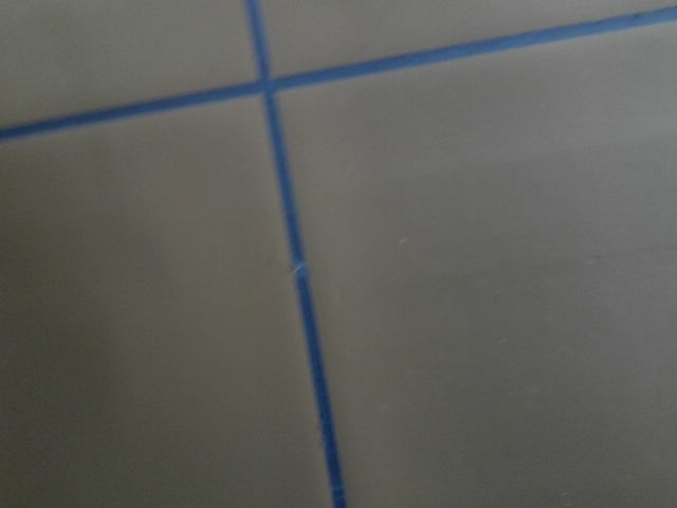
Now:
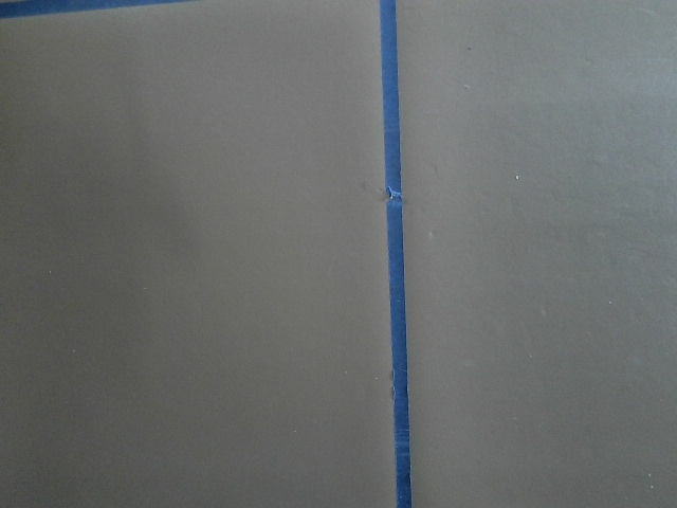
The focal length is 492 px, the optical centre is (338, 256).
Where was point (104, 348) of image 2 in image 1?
[84, 390]
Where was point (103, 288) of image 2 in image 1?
[81, 333]
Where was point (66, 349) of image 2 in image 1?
[48, 393]
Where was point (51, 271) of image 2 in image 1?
[32, 320]
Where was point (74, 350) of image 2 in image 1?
[56, 394]
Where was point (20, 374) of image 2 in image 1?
[6, 419]
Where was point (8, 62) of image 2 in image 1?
out of view
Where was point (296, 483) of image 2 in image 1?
out of view
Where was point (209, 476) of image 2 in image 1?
out of view
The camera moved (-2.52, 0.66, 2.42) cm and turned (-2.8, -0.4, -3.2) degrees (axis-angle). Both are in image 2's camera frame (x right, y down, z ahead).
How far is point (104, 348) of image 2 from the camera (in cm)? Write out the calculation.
In image 1: (84, 390)
Lens distortion: small
Without the rotation = (84, 390) rotated by (2.8, 0.4, 3.2) degrees = (85, 350)
Disparity in x = 85 - 104 = -19 px
Pixels from centre = 85 - 338 = -253 px
Depth = (focal length * move right - pixels from centre * move ahead) / disparity = (492 * (-2.52) - (-253) * 2.42) / (-19) = (-1239.84 - (-612.26)) / (-19) = -627.58 / (-19) = 33.0 cm
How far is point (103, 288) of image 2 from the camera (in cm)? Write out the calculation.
In image 1: (81, 333)
Lens distortion: small
Without the rotation = (81, 333) rotated by (2.8, 0.4, 3.2) degrees = (84, 294)
Disparity in x = 84 - 103 = -19 px
Pixels from centre = 84 - 338 = -254 px
Depth = (focal length * move right - pixels from centre * move ahead) / disparity = (492 * (-2.52) - (-254) * 2.42) / (-19) = (-1239.84 - (-614.68)) / (-19) = -625.16 / (-19) = 32.9 cm
